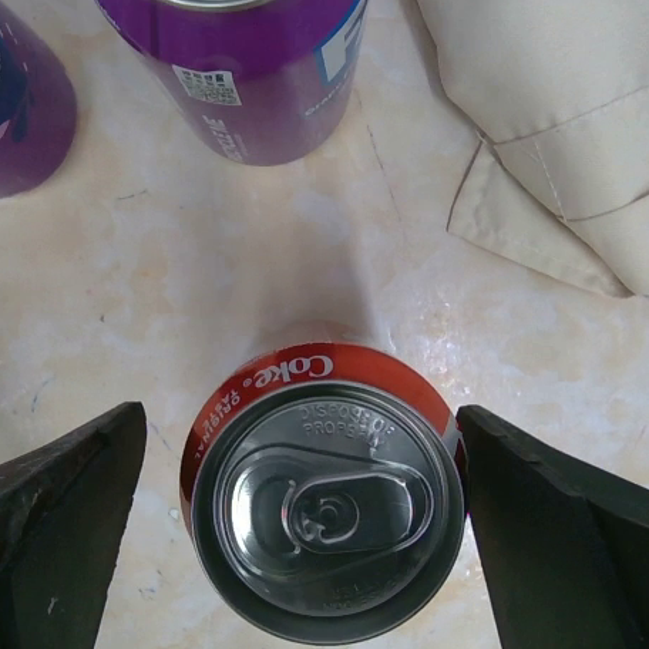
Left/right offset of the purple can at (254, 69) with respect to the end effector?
0.009m to the left
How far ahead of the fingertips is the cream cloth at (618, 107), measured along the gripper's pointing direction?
0.091m
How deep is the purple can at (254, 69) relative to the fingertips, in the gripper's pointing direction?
0.039m
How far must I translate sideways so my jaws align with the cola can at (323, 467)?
0.005m to the right
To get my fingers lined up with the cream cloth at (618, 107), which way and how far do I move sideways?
0.101m to the right
